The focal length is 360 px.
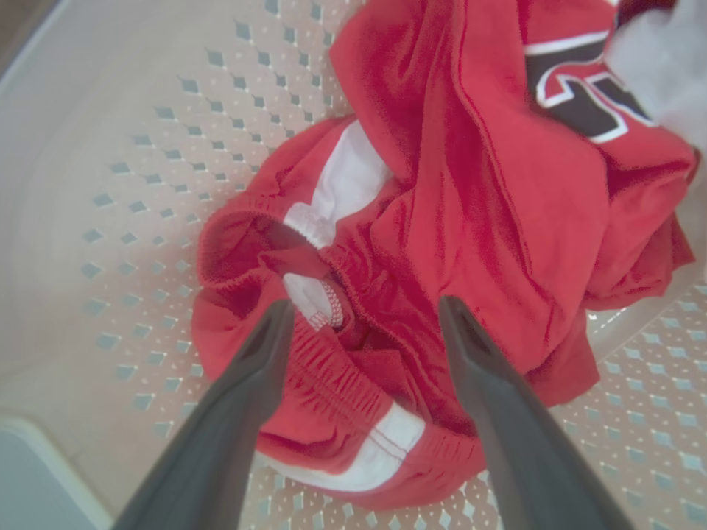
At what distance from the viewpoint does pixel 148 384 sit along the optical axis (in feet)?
0.524

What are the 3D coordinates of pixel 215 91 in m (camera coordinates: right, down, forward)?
(-0.058, -0.074, 0.157)

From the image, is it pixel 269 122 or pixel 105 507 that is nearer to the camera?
pixel 105 507

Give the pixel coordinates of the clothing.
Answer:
(493,221)

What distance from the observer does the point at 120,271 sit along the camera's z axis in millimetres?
174

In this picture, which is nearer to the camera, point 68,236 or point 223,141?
point 68,236

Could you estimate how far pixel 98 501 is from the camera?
0.381 ft

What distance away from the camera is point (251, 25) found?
0.141 meters

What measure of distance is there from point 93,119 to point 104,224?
5.0 cm

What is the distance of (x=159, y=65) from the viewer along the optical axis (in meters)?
0.131

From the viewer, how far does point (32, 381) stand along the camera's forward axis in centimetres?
12.4

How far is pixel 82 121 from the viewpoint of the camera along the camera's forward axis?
0.126m

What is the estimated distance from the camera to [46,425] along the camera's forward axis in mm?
120

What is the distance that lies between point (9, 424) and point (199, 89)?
5.36 inches

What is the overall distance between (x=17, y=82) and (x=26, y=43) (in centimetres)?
1.2

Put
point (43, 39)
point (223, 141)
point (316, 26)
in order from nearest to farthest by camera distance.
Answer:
1. point (43, 39)
2. point (316, 26)
3. point (223, 141)

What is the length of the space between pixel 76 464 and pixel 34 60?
0.126m

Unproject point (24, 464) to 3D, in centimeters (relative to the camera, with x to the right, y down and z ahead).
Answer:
(-10.2, 6.2, 10.9)
